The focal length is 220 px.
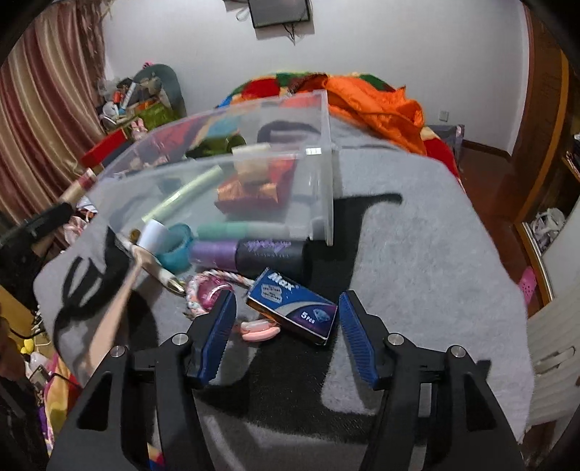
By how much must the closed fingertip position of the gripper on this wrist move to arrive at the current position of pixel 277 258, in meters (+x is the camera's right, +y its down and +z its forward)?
(-0.006, -0.026, 0.005)

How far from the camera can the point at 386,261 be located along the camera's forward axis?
14.5cm

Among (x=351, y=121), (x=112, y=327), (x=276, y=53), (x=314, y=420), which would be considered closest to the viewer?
(x=314, y=420)

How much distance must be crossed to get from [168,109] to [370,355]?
2.055 m

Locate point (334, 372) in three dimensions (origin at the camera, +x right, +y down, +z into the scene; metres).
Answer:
(0.027, 0.071, 0.104)

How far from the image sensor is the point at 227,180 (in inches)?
5.33

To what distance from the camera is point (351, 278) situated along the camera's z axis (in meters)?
0.143

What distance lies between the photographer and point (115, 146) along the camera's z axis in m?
0.926

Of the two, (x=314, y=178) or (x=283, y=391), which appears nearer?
(x=283, y=391)

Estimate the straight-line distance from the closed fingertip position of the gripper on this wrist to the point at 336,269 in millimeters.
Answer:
42

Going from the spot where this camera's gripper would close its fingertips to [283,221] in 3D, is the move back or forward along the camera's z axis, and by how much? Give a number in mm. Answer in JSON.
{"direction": "forward", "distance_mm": 29}

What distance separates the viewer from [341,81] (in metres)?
0.409

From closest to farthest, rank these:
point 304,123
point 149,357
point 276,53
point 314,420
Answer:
point 149,357, point 314,420, point 304,123, point 276,53

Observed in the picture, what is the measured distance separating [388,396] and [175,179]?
0.166m

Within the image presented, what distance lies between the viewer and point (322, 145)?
0.113 m

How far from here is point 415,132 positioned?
387 millimetres

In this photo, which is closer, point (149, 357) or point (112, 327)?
point (149, 357)

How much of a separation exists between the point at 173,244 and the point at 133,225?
7.1cm

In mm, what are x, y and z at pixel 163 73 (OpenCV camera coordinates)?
(-1010, -1383, 1257)

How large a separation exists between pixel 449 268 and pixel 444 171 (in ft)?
0.553

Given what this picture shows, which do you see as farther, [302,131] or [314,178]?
[302,131]

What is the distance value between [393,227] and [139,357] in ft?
0.586

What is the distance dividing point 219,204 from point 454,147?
1.703 m

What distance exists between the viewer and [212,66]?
1.310 meters

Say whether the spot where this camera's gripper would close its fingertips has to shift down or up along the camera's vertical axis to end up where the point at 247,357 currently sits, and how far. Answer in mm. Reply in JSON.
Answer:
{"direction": "down", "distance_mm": 30}

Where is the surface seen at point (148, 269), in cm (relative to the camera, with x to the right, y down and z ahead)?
(-11.0, 2.3, 15.5)

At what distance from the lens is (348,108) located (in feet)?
1.321
